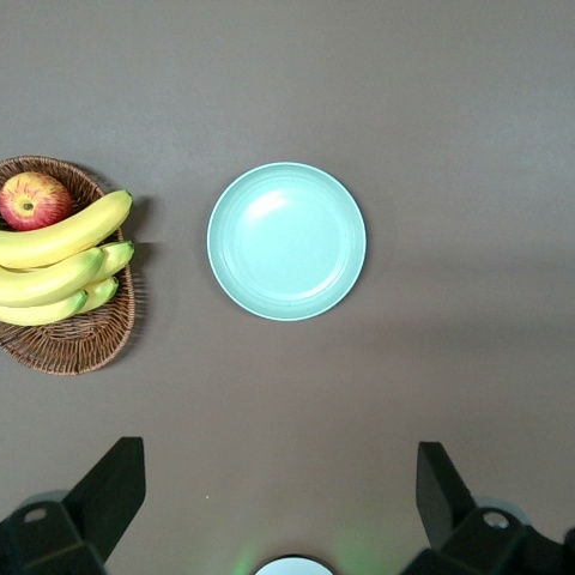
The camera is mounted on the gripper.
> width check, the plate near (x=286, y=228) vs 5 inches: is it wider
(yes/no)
Yes
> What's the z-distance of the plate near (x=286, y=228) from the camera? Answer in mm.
595
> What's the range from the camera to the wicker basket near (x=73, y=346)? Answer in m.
0.622
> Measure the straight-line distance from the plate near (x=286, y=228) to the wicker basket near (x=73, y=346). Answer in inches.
13.0
